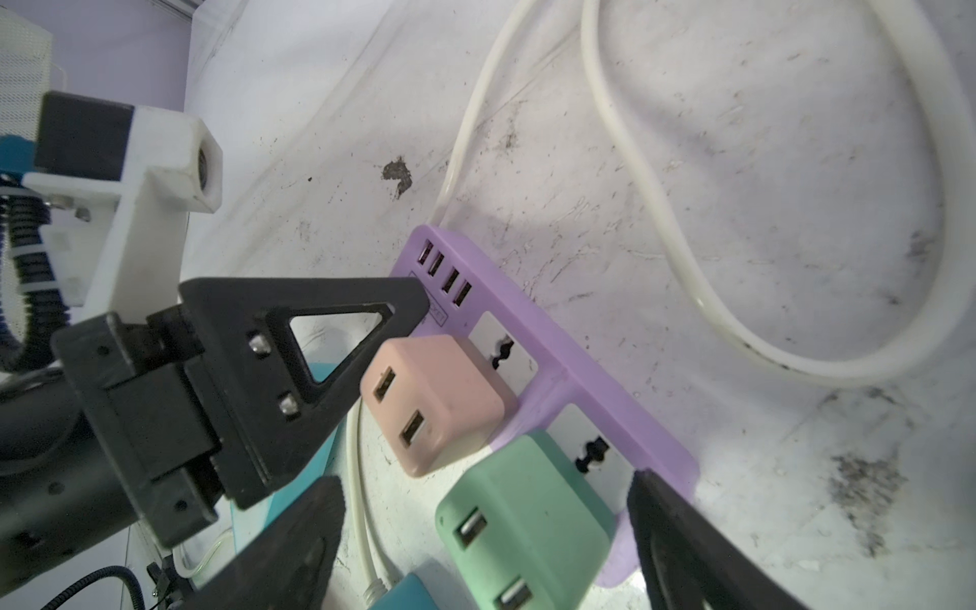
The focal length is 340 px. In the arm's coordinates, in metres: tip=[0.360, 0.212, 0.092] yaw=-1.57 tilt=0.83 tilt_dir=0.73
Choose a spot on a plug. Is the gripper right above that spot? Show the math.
Plug: at (438, 399)
Where the gripper would land: (497, 479)
Gap right in the image ≈ -0.022 m
Gap up in the image ≈ 0.020 m
Image right, in the arm's axes = (cos(yaw), sin(yaw)) = (cos(-1.57), sin(-1.57)) = (0.001, -1.000)
Image up, in the arm's axes = (-sin(yaw), cos(yaw)) = (1.000, 0.001)
Move = gap right × image right + gap up × image up = -0.022 × (0.001, -1.000) + 0.020 × (1.000, 0.001) = (0.020, 0.022) m
New position = tip + move = (0.360, 0.212) + (0.020, 0.022) = (0.380, 0.234) m
Length of the move = √(0.020² + 0.022²) = 0.030 m
Lined up (within 0.02 m)? 0.030 ≥ 0.02, so no
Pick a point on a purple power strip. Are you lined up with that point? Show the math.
Purple power strip: at (571, 377)
Where the gripper would land: (497, 479)
Gap right in the image ≈ 0.010 m
Gap up in the image ≈ 0.025 m
Image right, in the arm's axes = (cos(yaw), sin(yaw)) = (cos(-1.57), sin(-1.57)) = (0.001, -1.000)
Image up, in the arm's axes = (-sin(yaw), cos(yaw)) = (1.000, 0.001)
Move = gap right × image right + gap up × image up = 0.010 × (0.001, -1.000) + 0.025 × (1.000, 0.001) = (0.025, -0.010) m
New position = tip + move = (0.360, 0.212) + (0.025, -0.010) = (0.385, 0.202) m
Length of the move = √(0.025² + (-0.010)²) = 0.027 m
Lined up (within 0.02 m)? 0.027 ≥ 0.02, so no
